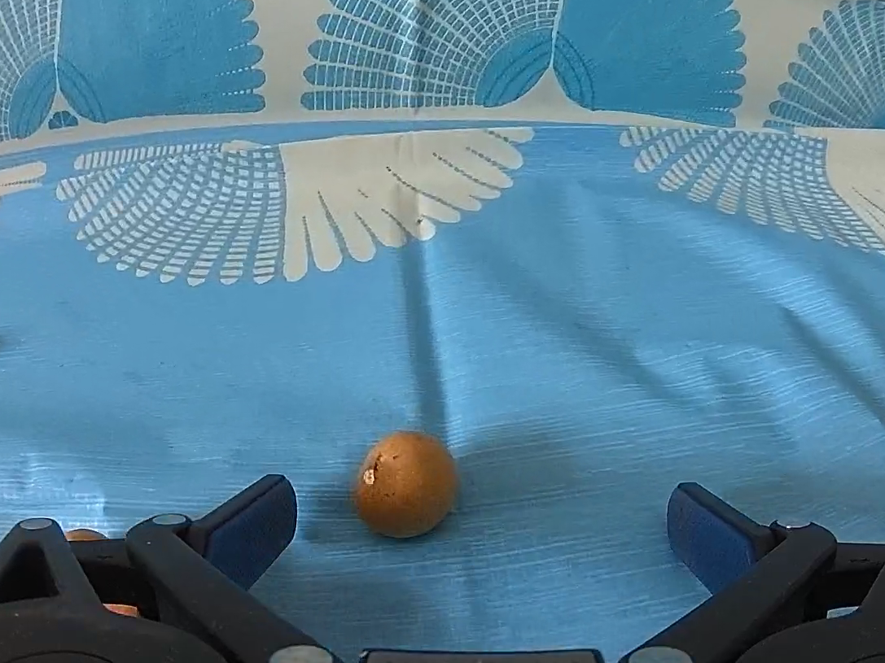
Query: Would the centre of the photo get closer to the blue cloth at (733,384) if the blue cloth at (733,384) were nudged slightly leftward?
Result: Yes
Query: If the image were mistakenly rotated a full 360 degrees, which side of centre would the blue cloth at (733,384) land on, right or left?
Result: Right
